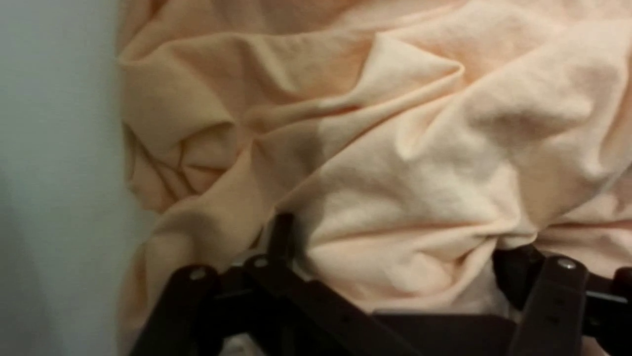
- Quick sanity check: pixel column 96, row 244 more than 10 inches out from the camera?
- no
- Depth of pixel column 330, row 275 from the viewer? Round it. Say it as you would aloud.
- five inches
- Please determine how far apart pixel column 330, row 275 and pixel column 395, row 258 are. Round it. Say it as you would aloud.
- one inch
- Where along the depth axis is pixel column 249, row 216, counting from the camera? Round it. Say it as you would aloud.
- five inches
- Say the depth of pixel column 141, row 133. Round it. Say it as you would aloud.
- five inches
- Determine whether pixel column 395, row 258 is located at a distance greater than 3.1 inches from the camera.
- yes
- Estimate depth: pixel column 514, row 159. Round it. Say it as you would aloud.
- five inches
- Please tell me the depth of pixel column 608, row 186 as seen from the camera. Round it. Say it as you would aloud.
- five inches
